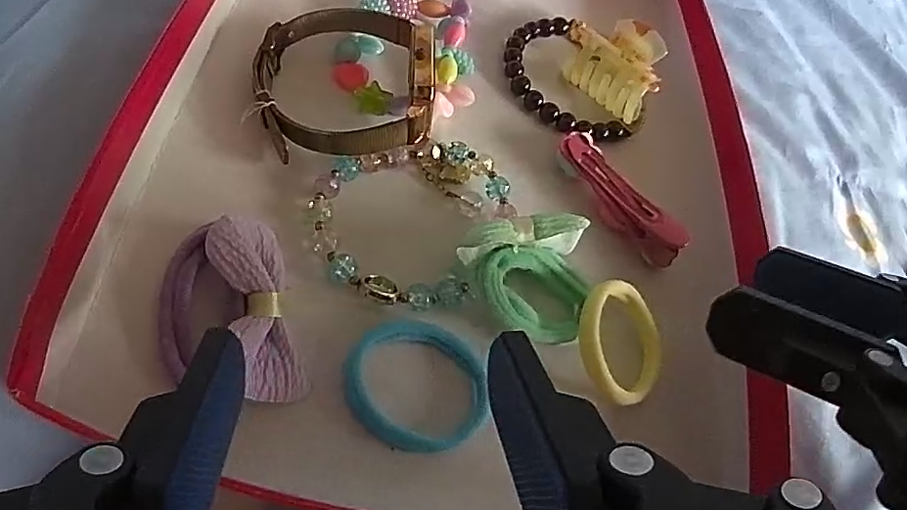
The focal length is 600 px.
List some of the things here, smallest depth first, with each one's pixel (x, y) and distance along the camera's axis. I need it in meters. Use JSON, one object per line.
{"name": "yellow hair tie", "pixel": [263, 304], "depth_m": 0.144}
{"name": "blue hair tie", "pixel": [358, 401], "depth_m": 0.144}
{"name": "yellow hair tie", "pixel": [595, 364], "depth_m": 0.157}
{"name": "green bow hair tie", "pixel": [559, 234], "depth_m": 0.170}
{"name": "red hair clip", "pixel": [658, 237], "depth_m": 0.185}
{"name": "colorful bead bracelet", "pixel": [449, 166], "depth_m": 0.191}
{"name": "yellow hair claw clip", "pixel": [616, 71], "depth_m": 0.208}
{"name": "dark brown bead bracelet", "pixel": [548, 113], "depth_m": 0.216}

